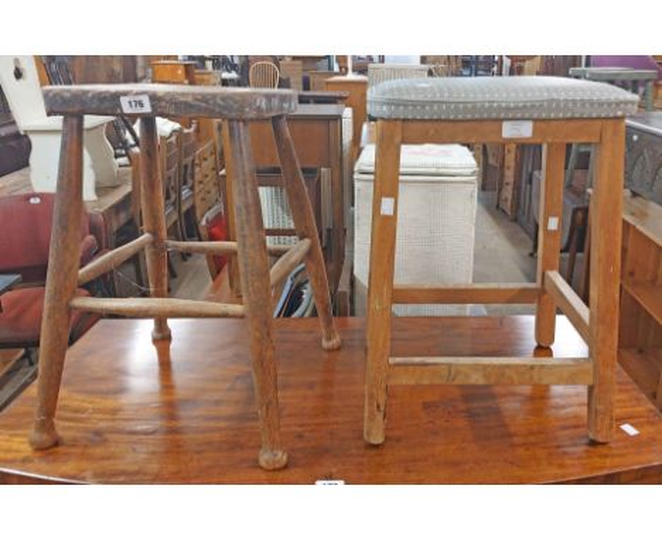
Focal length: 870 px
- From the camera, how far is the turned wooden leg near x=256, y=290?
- The depth is 107.6 cm.
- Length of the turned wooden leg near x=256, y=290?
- around 43.0 cm
